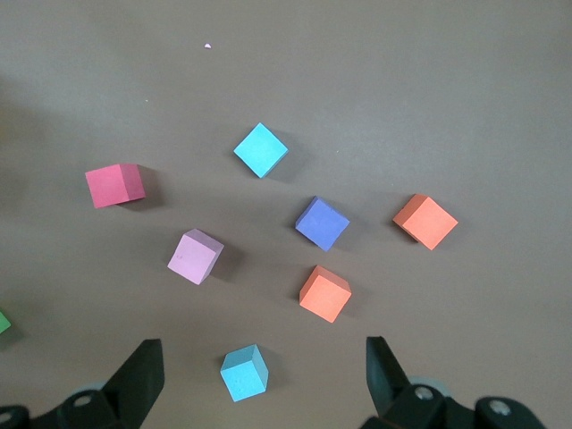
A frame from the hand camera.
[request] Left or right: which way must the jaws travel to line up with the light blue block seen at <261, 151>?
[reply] left
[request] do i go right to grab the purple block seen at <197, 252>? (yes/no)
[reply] no
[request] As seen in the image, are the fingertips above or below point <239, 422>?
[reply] above
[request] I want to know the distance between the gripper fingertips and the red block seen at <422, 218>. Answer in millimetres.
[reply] 420
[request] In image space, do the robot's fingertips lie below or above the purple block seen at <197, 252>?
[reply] below
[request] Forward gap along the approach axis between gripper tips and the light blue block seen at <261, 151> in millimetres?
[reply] 375
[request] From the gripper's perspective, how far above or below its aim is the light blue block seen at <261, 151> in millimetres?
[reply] 114 up
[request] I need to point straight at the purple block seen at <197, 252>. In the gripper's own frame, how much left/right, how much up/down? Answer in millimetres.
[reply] 128 left, then 43 down
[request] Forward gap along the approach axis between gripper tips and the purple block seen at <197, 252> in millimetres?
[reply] 384
